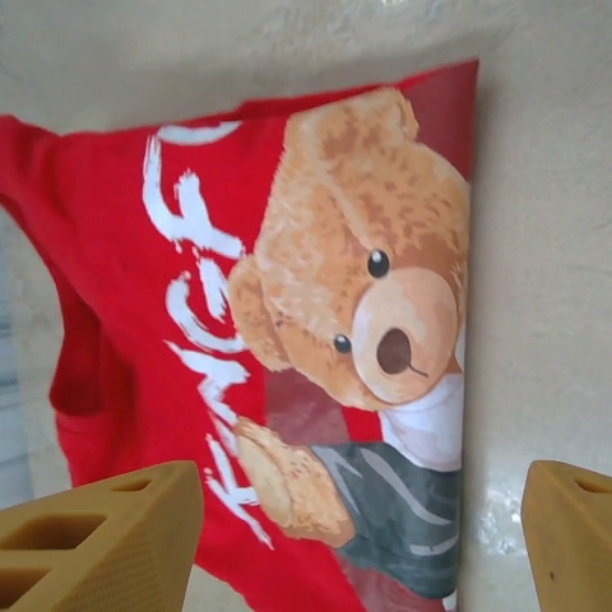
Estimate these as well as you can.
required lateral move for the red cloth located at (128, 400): left
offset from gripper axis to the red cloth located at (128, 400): left by 150 mm, down by 126 mm
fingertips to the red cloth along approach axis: 185 mm
